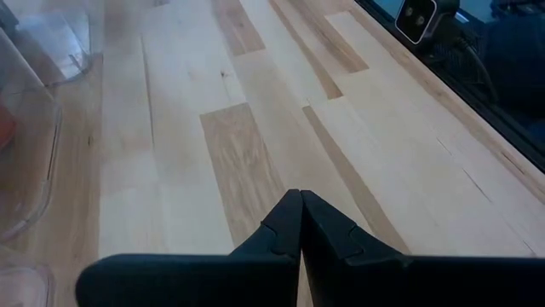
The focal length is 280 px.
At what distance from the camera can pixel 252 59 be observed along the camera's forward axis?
300mm

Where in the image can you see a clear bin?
[35,146]

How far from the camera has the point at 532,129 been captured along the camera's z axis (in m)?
0.229

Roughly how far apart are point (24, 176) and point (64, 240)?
0.076m

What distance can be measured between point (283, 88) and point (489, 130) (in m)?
0.184

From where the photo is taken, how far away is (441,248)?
0.584 feet

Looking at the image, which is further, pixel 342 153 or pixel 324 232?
pixel 342 153

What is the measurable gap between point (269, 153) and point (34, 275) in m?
0.178

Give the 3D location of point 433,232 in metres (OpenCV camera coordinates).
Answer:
(0.107, 0.051, 0.184)

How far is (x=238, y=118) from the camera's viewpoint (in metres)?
0.250

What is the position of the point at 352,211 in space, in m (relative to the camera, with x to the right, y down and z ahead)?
(0.054, 0.039, 0.195)

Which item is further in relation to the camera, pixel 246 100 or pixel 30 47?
pixel 30 47

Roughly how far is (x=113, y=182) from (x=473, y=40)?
1.095ft

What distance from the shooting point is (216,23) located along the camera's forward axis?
1.126 ft

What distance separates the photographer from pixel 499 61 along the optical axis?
25.1 centimetres

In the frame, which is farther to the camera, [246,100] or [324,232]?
[246,100]

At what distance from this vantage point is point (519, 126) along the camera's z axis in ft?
0.757

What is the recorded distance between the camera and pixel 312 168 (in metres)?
0.217
